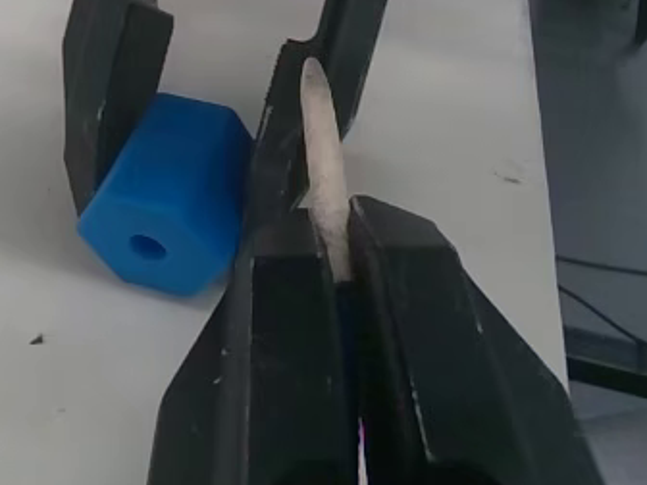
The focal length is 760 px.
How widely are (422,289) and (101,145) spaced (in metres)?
0.097

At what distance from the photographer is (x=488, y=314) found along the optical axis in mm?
72

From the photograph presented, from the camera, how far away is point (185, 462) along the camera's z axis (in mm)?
63

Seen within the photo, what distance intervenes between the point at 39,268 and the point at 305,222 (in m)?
0.110

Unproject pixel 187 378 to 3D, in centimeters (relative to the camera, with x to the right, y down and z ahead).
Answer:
(-1.2, 1.2, 7.0)

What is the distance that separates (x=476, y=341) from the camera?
0.069m

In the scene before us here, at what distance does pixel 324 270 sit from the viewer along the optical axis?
2.91 inches

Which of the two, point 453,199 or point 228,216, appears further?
point 453,199

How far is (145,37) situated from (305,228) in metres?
0.089

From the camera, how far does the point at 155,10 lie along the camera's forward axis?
15.4 cm

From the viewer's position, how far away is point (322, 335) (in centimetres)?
6.7

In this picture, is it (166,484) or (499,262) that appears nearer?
(166,484)

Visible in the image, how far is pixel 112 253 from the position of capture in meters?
0.162

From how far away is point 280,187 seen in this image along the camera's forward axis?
145 millimetres

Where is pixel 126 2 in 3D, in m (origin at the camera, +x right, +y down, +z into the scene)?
(-0.039, -0.048, 0.144)

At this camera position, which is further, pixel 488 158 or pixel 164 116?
pixel 488 158

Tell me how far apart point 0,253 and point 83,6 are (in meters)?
0.064
